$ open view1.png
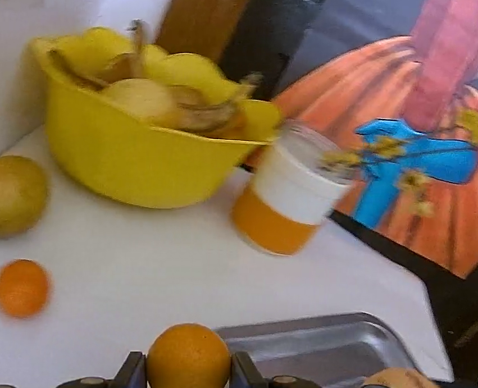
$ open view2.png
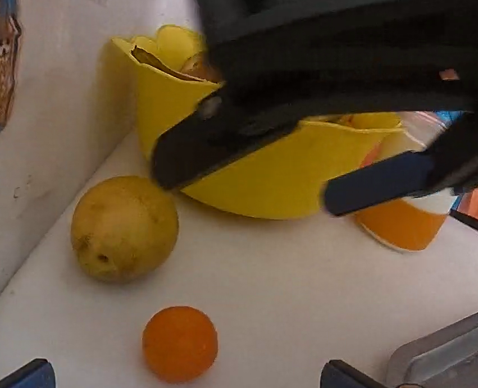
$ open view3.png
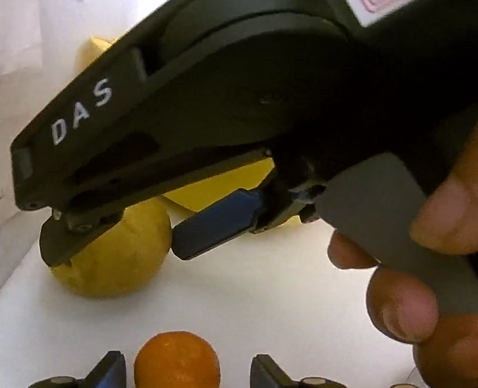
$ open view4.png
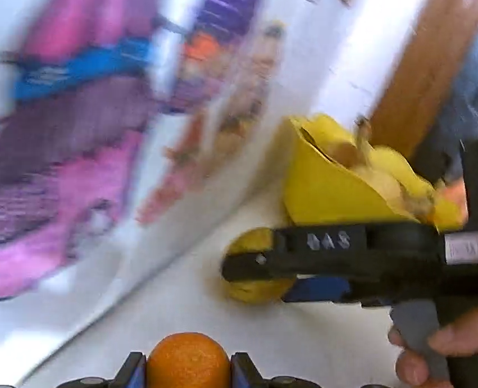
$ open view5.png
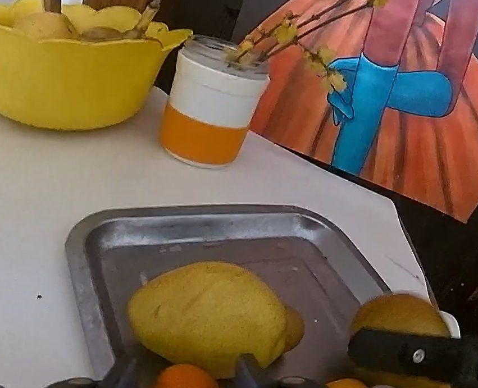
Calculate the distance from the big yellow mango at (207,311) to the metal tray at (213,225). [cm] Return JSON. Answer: {"estimate_cm": 11.9}
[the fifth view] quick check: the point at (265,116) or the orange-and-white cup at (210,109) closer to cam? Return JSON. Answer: {"estimate": "orange-and-white cup at (210,109)"}
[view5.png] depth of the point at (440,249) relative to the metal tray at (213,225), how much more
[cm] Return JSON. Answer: {"estimate_cm": 56.2}
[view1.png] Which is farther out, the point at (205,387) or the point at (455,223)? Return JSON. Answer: {"estimate": "point at (455,223)"}
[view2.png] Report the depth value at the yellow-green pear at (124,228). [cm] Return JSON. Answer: {"estimate_cm": 18.6}
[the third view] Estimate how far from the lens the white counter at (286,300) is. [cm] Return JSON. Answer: {"estimate_cm": 21.9}
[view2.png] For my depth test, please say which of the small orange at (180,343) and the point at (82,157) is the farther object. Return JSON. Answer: {"estimate": "point at (82,157)"}
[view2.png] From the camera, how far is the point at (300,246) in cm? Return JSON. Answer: {"estimate_cm": 28.7}
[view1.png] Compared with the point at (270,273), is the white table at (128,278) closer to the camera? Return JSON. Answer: {"estimate": true}
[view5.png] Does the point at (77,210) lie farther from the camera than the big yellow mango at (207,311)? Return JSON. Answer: {"estimate": true}
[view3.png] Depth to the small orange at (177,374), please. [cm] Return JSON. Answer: {"estimate_cm": 13.1}
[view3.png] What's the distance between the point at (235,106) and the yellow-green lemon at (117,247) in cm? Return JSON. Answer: {"estimate_cm": 10.4}
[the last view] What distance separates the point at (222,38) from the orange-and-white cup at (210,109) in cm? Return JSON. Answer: {"estimate_cm": 36.8}
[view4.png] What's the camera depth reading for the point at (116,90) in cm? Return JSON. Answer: {"estimate_cm": 11.4}
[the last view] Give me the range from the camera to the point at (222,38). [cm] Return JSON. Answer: {"estimate_cm": 65.9}
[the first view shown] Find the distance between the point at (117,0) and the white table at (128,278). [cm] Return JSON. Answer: {"estimate_cm": 31.0}
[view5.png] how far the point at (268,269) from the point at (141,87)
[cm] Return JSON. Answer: {"estimate_cm": 19.3}
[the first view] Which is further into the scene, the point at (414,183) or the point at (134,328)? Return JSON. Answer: {"estimate": "point at (414,183)"}
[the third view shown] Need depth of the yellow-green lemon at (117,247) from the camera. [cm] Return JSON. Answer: {"estimate_cm": 16.4}
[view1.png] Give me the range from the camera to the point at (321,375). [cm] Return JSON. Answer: {"estimate_cm": 27.5}
